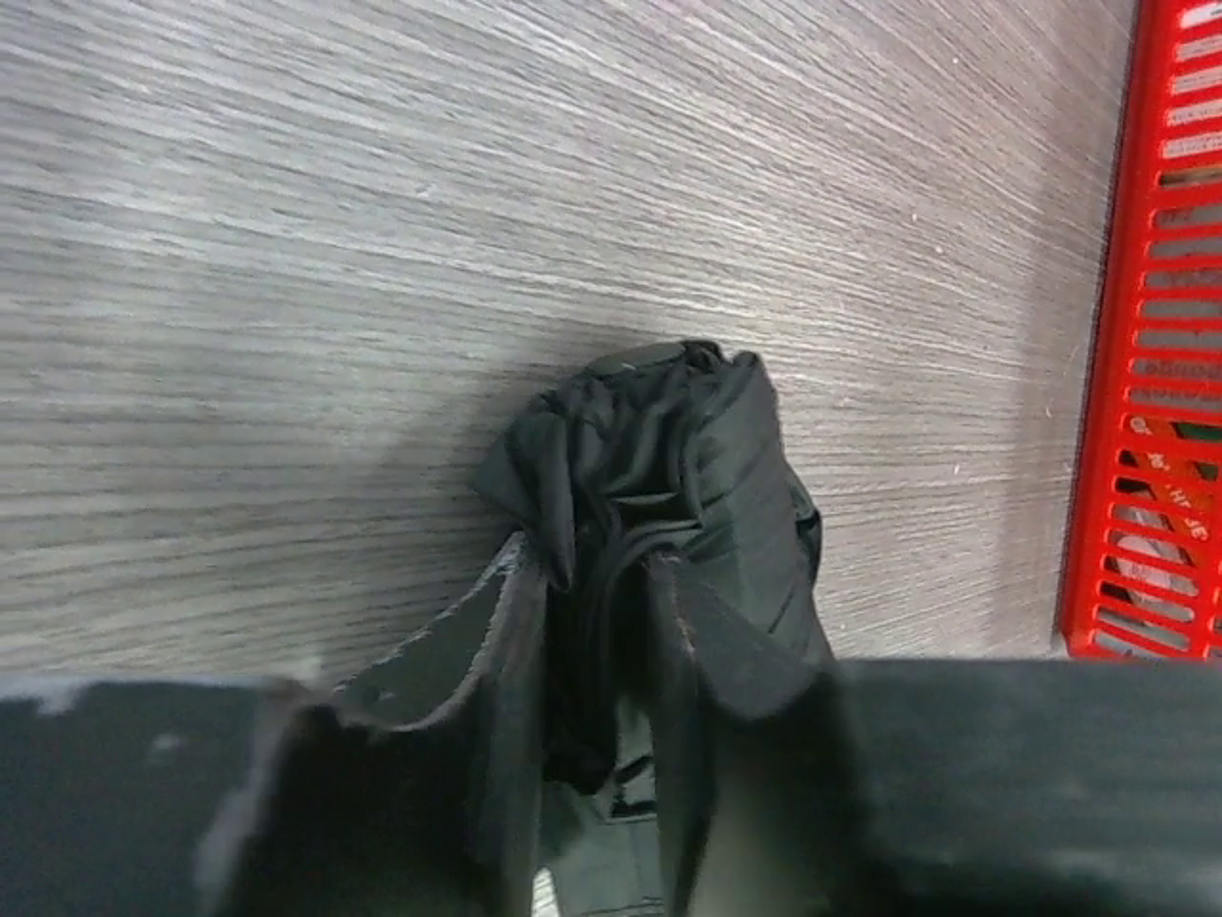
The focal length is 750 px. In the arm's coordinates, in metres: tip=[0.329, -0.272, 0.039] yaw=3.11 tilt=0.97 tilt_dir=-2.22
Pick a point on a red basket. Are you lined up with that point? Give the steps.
Red basket: pixel (1142, 581)
Where the gripper would land, going straight down: (522, 531)
Offset right in the image ≈ 0.341 m
Offset up in the image ≈ -0.070 m
Image right, in the arm's axes = (cos(yaw), sin(yaw)) = (cos(3.11), sin(3.11)) = (-1.000, 0.032)
Image up, in the arm's axes = (-sin(yaw), cos(yaw)) = (-0.032, -1.000)
Move = offset right · image right + offset up · image up = 0.341 · (-1.000, 0.032) + (-0.070) · (-0.032, -1.000) = (-0.339, 0.081) m
New position = tip + move = (0.329, -0.272) + (-0.339, 0.081) = (-0.010, -0.191) m
Distance to move = √((-0.339)² + 0.081²) = 0.349 m
Lined up (within 0.02 m)? 0.349 ≥ 0.02, so no
